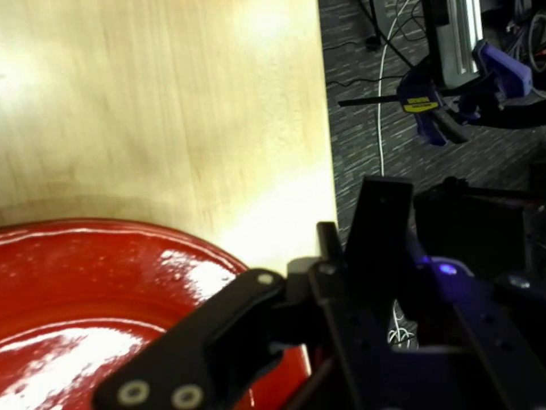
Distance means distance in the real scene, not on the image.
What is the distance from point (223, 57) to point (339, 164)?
1463 mm

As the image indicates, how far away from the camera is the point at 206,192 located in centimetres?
22.2

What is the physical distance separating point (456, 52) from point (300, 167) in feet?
1.18

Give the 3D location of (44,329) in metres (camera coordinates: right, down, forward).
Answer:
(-0.096, 0.052, 0.179)

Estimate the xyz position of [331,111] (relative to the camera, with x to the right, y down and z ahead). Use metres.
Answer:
(0.225, -0.360, 1.596)

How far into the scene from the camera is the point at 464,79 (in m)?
0.51

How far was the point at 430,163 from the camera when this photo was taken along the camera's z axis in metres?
2.00

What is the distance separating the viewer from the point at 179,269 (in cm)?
20.3

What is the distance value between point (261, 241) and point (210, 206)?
39 mm

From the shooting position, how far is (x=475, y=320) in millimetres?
93

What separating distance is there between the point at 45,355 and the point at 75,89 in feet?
0.37

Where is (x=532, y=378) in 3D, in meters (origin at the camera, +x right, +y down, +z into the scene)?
(0.046, 0.031, 0.073)

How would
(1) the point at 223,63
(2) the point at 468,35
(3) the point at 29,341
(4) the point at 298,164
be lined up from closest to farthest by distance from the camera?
(3) the point at 29,341, (1) the point at 223,63, (4) the point at 298,164, (2) the point at 468,35

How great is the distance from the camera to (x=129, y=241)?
18.6cm

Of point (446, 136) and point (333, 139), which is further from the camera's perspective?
point (333, 139)

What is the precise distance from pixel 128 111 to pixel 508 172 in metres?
2.72

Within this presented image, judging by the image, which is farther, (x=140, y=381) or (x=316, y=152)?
(x=316, y=152)

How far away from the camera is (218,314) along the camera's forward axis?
10.3 centimetres

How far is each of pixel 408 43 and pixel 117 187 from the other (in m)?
1.75

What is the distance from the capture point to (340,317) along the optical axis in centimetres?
9.5

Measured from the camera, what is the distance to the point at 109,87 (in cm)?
19.1

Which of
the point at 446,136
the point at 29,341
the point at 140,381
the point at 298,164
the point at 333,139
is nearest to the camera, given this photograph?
the point at 140,381

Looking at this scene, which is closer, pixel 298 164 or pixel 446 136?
pixel 298 164
